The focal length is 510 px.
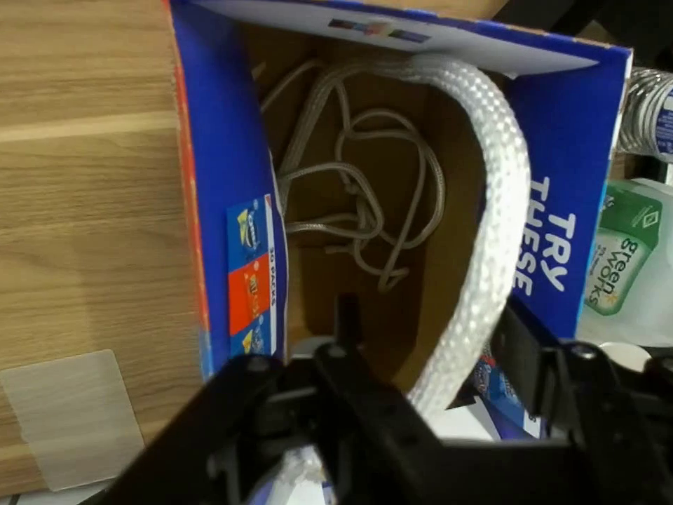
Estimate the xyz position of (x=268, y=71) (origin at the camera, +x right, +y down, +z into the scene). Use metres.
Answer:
(-0.051, -0.136, 0.388)

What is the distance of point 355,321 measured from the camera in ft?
0.494

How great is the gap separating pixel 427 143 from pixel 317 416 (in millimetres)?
327

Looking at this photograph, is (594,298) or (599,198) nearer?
(599,198)

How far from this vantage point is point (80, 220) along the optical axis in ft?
1.313

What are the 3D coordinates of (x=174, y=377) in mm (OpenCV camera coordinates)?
(-145, 113, 462)

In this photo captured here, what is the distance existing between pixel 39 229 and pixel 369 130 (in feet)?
0.880

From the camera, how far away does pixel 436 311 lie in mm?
399

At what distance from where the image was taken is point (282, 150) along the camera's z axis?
0.409 metres

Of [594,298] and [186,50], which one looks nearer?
[186,50]

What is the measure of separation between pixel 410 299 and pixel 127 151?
0.847 feet

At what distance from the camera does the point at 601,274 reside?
1.306ft

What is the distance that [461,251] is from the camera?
352 millimetres

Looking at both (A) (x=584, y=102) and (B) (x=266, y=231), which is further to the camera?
(B) (x=266, y=231)

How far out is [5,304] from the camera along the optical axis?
41.2 cm

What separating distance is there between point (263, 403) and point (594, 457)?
0.062 m

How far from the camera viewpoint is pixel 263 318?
0.807 ft

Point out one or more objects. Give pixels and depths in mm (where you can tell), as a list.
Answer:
- thinner white rope (425, 158)
- thick white rope (505, 183)
- spray bottle (663, 260): 362 mm
